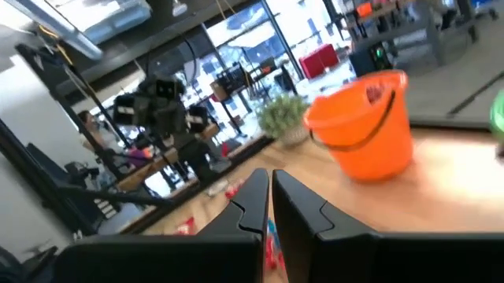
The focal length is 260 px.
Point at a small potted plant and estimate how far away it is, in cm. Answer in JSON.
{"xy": [280, 114], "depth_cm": 68.0}
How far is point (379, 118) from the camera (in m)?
0.338
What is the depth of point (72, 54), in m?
3.747
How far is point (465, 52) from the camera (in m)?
2.857
